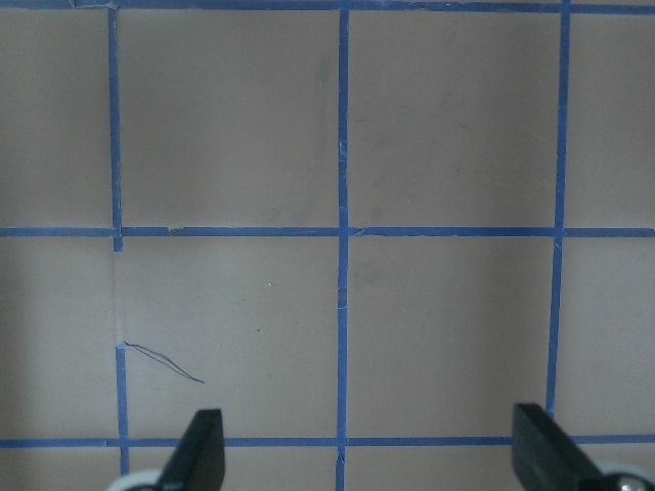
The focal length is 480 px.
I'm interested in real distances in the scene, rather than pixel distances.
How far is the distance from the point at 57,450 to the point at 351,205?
1.424 ft

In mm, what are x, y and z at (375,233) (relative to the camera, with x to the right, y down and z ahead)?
(50, -13, 523)

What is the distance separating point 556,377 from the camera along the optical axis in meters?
0.541

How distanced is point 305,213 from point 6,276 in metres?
0.336

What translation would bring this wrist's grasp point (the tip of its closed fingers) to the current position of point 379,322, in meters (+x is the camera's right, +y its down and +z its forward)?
(0.044, 0.029, 0.372)

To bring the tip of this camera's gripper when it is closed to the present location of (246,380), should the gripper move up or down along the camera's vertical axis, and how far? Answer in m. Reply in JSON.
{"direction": "down", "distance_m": 0.094}

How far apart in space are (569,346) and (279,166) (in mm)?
383

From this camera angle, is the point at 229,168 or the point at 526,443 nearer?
the point at 526,443

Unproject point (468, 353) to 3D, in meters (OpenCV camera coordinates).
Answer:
(0.156, 0.122, 0.537)

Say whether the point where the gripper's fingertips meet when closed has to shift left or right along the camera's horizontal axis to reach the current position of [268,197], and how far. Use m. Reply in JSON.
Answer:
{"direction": "left", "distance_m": 0.078}

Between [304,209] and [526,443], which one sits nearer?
[526,443]

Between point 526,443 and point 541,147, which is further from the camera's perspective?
point 541,147

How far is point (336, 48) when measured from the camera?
50.6 centimetres

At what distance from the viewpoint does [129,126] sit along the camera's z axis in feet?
1.670

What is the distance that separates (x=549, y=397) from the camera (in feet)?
1.781

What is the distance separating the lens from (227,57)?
1.655 ft

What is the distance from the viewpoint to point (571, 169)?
0.521 m

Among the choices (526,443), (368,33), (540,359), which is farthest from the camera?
(540,359)

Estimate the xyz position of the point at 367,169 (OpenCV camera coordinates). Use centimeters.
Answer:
(4.2, -8.3, 51.7)

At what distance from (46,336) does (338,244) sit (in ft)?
1.113

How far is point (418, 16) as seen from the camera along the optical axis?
50.4 cm

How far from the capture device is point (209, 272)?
0.524 metres

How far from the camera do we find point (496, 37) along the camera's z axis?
1.665ft

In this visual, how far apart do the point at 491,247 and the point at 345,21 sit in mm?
290

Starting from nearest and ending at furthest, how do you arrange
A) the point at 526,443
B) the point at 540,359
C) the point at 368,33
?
the point at 526,443, the point at 368,33, the point at 540,359

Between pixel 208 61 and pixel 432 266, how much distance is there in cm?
32.7

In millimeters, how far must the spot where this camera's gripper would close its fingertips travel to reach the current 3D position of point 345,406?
400
